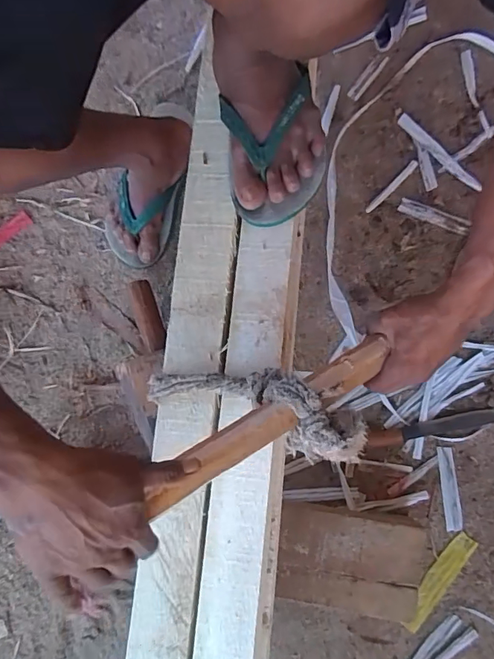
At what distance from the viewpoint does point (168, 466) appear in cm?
36.7

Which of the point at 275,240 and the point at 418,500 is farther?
the point at 418,500

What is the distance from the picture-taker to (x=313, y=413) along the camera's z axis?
414 millimetres

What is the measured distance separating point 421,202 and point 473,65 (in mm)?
261

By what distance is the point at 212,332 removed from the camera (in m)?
0.51

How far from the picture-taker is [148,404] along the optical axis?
0.66m

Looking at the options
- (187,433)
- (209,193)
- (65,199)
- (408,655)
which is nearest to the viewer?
(187,433)

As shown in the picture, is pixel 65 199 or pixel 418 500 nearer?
pixel 418 500

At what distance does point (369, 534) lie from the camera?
22.89 inches

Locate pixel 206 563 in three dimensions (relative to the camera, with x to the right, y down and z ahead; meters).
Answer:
(-0.042, 0.245, 0.452)

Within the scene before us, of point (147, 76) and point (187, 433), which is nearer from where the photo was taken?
point (187, 433)

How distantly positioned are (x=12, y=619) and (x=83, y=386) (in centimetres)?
36.1

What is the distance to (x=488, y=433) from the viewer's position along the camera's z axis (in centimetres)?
68.2

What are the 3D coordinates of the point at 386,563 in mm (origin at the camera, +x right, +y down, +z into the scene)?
(186, 314, 567)

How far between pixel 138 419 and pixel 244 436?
1.004 feet

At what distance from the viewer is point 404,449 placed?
2.279ft

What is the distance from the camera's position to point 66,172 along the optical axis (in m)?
0.61

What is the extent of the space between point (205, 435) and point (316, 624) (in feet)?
1.29

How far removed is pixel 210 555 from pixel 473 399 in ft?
1.58

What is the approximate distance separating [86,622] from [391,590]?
0.45m

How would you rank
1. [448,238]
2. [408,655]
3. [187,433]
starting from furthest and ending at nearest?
[448,238], [408,655], [187,433]

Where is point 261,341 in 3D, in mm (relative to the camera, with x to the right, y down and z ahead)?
(17, 16, 499)

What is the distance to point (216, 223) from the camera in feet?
1.77
